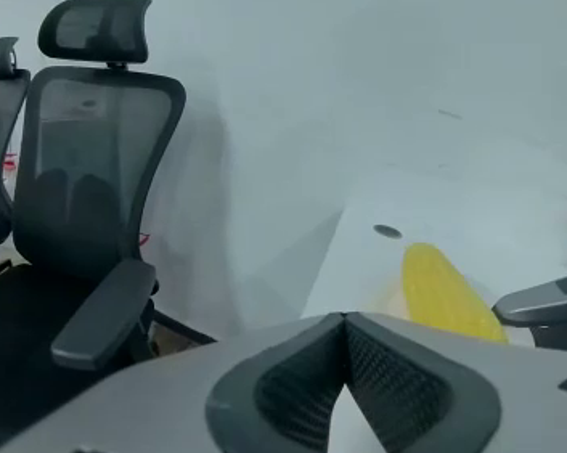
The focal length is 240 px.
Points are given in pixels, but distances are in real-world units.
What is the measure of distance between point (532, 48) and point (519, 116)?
0.21 meters

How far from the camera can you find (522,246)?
1.654 ft

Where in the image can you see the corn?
(440, 293)

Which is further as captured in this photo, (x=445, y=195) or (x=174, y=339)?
(x=174, y=339)

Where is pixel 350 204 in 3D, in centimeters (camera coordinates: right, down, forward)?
(18.3, -5.8, 64.1)

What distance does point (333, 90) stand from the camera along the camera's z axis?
1.838 ft

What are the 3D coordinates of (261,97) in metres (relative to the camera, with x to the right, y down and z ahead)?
(-0.074, -0.359, 0.631)

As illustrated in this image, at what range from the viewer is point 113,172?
56.9cm

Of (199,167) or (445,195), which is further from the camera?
(199,167)

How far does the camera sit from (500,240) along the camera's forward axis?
525mm

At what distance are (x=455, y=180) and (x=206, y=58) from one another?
2.673 feet

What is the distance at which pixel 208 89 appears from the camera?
0.68 m

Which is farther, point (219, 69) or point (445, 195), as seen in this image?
point (219, 69)

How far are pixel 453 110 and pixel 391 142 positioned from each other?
0.619ft

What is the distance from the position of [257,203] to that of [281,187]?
9.4 cm

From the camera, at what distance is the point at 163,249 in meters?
0.94

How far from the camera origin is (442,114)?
483mm

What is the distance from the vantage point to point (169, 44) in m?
0.67
